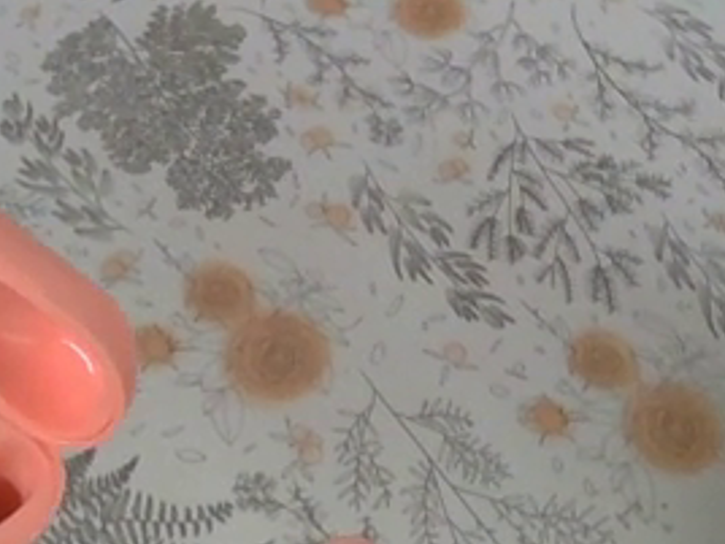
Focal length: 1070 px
The scene depth at the surface at column 702, row 60 is 559 mm.
Between the surface at column 36, row 474 and the surface at column 66, row 136, the more distant from the lens is the surface at column 66, row 136.
The surface at column 50, row 437 appears at a camera distance of 145 mm.
The distance from the camera to the surface at column 704, row 55 is 561 mm.
In camera coordinates, the surface at column 455, row 347 has a depth of 473 mm.
The depth of the surface at column 407, row 388 is 463 mm.
